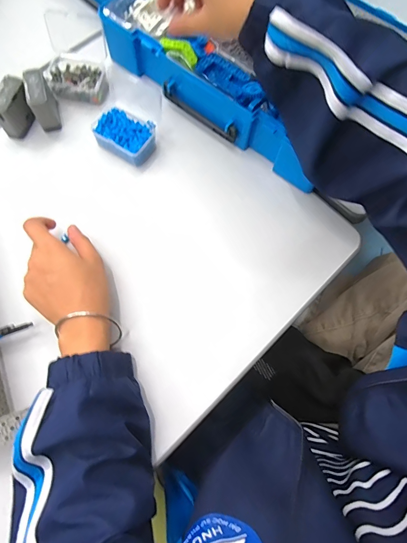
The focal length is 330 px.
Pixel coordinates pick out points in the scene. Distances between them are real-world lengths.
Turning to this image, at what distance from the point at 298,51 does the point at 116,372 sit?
33.2cm

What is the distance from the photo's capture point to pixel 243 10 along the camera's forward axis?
0.998ft

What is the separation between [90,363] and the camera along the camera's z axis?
30.5 centimetres

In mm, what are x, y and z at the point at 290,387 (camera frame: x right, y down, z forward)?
(131, 175, 502)

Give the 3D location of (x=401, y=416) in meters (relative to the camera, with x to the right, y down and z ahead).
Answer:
(0.140, 0.103, 0.235)

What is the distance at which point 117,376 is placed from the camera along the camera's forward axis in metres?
0.318

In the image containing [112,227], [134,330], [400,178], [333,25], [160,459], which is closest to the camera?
[333,25]

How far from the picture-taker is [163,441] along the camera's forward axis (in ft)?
1.132

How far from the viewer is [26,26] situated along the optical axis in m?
0.499

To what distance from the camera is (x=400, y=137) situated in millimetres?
298

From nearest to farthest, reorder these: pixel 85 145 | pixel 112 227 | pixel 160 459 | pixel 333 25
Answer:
pixel 333 25 → pixel 160 459 → pixel 112 227 → pixel 85 145

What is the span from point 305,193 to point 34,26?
1.562 feet

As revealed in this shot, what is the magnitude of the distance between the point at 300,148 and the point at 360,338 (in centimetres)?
30.9

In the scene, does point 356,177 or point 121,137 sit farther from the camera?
point 121,137

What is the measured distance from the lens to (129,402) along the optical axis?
1.034 feet

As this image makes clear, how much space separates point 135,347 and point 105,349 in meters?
0.053

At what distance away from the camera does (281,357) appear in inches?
19.29

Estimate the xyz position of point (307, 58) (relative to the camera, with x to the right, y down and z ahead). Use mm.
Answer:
(90, -184, 286)

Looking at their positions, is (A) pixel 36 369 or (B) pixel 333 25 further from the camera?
(A) pixel 36 369

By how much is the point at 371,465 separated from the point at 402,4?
28.65 inches

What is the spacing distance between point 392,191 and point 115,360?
1.014 ft

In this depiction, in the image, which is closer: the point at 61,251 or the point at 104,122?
the point at 61,251

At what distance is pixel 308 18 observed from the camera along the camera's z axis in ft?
0.880
